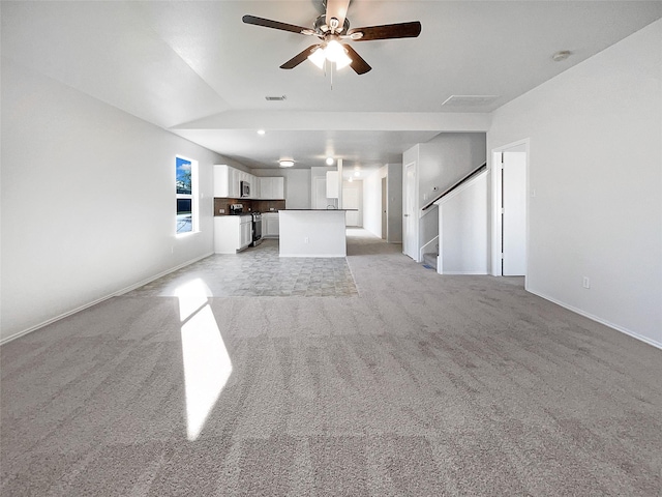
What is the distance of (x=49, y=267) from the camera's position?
3475mm

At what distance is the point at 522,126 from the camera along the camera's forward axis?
478cm

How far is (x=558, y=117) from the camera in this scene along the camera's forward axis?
4062mm

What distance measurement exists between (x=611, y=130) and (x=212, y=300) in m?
4.43

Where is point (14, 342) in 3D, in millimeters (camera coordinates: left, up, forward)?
(2599, -770, 2971)

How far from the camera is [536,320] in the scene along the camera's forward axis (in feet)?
11.5

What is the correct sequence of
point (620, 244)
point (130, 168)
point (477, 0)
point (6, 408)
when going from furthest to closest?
point (130, 168)
point (620, 244)
point (477, 0)
point (6, 408)

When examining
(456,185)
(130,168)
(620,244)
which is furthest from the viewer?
(456,185)

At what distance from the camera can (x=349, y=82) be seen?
4312 mm

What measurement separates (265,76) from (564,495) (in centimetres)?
432

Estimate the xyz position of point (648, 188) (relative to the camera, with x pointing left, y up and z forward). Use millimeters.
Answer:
(-2598, 487, 2961)

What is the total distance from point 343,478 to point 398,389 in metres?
0.81

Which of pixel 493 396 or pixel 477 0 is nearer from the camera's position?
pixel 493 396

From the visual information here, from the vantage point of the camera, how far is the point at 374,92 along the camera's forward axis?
470 centimetres

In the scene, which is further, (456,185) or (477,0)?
(456,185)

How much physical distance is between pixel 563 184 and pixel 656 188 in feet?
3.74

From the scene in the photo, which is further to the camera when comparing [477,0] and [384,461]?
[477,0]

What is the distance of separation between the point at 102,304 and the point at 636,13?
5660 mm

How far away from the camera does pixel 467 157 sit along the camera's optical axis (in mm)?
7270

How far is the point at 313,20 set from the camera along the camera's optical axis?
2912 millimetres

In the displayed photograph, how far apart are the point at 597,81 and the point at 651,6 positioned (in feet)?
2.78

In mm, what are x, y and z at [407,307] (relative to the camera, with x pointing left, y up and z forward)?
(-840, -646, 3990)

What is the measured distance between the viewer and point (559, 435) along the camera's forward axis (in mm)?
1724
